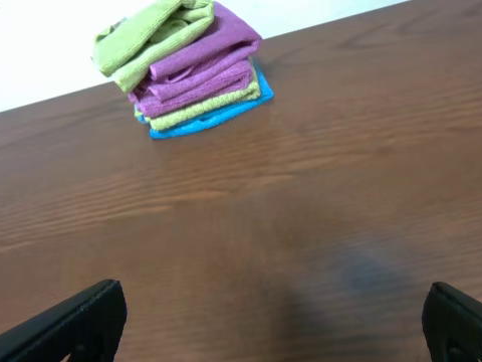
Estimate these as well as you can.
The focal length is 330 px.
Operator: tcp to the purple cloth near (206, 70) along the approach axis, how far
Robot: 13.4 inches along the approach axis.
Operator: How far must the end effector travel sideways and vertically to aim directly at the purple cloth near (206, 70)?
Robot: Roughly 3.1 inches to the left and 0.7 inches up.
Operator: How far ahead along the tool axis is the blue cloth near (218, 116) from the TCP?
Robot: That'd be 13.8 inches.
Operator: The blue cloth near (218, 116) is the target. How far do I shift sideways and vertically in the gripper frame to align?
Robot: To line the gripper up with the blue cloth near (218, 116) in its own frame, it should move 2.7 inches to the left and 1.6 inches down.
